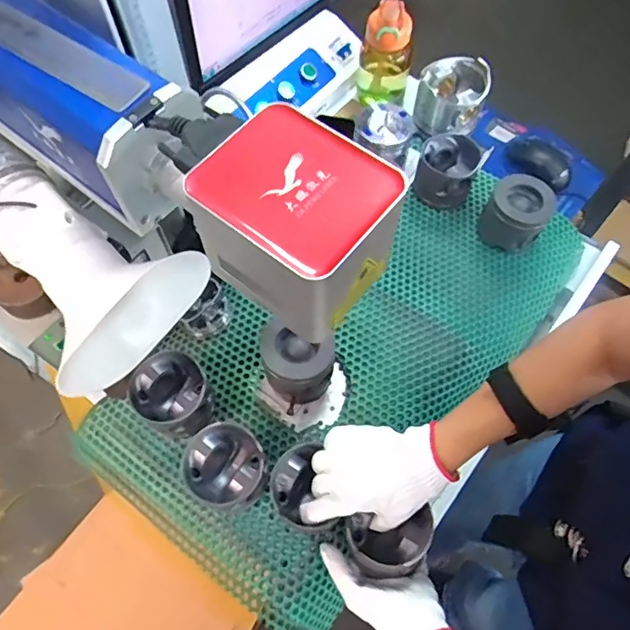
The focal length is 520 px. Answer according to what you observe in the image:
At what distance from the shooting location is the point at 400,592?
52.3 cm

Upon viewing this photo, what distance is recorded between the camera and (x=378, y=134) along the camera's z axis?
2.693 ft

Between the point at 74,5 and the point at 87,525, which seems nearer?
the point at 74,5

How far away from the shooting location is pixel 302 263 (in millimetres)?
303

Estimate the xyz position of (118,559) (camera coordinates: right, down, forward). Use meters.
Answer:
(-0.482, 0.598, 1.275)

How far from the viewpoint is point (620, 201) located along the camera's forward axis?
57.16 inches

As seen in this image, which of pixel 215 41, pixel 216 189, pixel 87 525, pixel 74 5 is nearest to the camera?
pixel 216 189

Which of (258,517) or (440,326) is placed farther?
(440,326)

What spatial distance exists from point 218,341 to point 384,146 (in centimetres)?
39.8

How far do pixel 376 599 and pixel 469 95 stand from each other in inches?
30.34

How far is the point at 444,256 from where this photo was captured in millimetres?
795

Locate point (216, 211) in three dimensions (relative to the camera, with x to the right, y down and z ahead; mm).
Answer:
(-61, -64, 320)

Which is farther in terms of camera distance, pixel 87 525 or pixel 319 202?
pixel 87 525

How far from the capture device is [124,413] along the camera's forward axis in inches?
26.59

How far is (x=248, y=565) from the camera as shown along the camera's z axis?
596 millimetres

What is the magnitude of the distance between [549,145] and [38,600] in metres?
1.484

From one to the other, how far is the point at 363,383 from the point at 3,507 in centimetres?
119.7

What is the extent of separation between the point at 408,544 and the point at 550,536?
138mm

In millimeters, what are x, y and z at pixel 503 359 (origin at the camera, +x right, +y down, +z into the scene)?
(271, 64, 747)

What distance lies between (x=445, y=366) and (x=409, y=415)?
3.52 inches

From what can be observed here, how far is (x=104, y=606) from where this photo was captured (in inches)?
48.92

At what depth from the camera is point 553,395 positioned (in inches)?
18.83

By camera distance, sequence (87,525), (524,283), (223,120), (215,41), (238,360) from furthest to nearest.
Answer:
1. (87,525)
2. (524,283)
3. (238,360)
4. (215,41)
5. (223,120)
